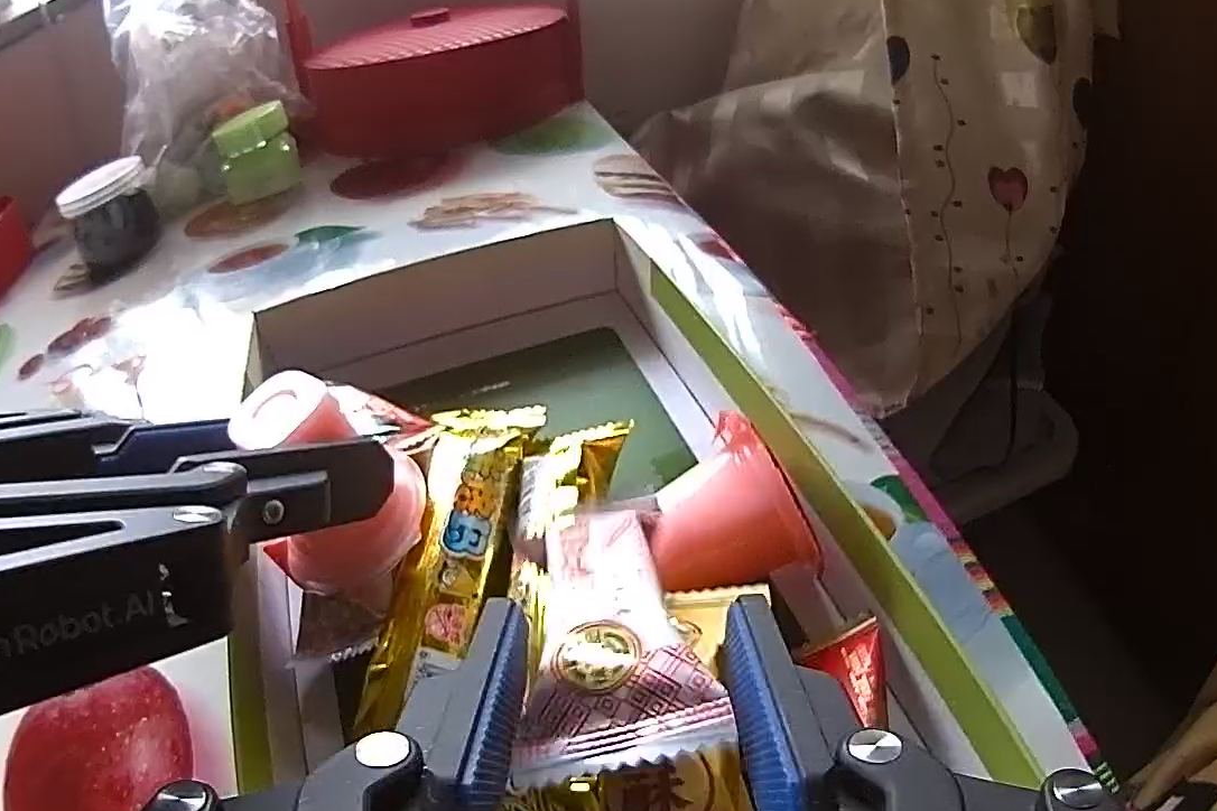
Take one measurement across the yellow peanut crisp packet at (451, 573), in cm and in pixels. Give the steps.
Physical span ≈ 2.1 cm
Opposite edges: (406, 558), (487, 585)
Apparent span = √((487 − 406)² + (585 − 558)²) = 85 px
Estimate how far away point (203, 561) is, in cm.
8.0
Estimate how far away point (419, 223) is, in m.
0.354
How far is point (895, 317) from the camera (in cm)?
55.2
